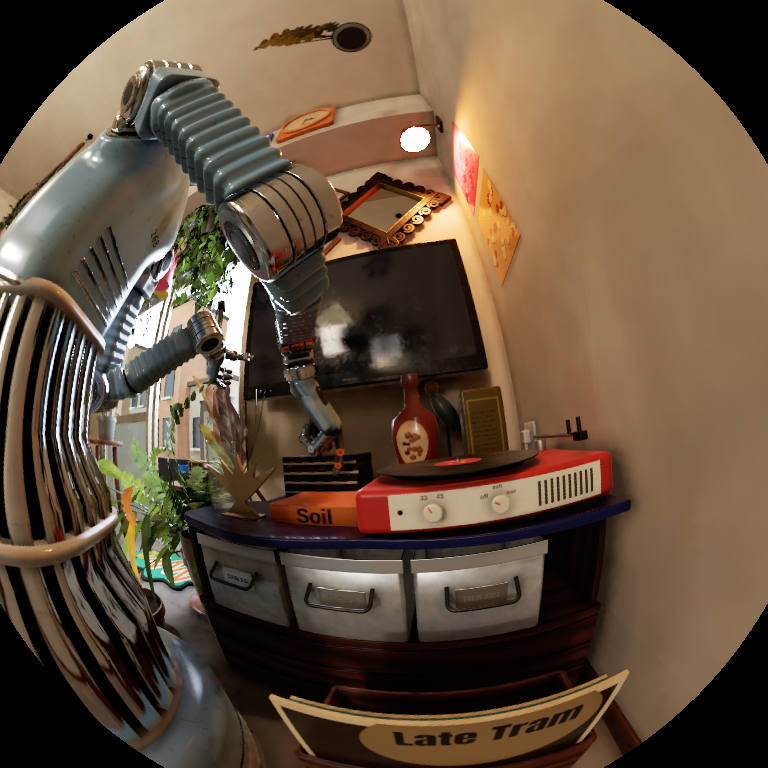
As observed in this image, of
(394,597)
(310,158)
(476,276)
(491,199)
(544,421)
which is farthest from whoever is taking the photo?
(310,158)

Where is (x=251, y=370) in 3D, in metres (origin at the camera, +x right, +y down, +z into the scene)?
(-0.490, -0.050, 0.901)

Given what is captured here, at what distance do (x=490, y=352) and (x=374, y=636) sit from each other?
888 mm

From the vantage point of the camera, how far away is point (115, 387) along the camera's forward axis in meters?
0.332

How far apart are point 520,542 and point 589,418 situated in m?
0.267

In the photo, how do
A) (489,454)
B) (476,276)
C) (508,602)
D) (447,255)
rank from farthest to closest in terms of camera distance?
(476,276) > (447,255) > (489,454) > (508,602)

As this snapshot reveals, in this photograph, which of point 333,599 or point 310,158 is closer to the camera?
point 333,599

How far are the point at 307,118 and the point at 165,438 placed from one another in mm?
7623

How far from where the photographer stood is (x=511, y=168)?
0.449 meters

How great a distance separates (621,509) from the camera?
0.787 feet

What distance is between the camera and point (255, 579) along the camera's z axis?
341 mm

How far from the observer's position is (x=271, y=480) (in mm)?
948

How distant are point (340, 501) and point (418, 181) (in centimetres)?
149.6

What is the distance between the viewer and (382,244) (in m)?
1.035

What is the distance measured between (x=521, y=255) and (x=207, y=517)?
0.948 m

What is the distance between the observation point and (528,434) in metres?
0.688

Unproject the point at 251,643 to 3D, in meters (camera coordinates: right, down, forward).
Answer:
(-0.281, 0.550, 0.320)

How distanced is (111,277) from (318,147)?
1.461 meters

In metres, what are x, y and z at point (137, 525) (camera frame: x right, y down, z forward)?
(-0.773, 0.444, 0.492)

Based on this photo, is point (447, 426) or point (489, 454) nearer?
point (489, 454)

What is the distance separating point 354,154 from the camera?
44.94 inches

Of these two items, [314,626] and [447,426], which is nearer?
[314,626]

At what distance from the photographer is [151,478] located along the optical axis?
472mm
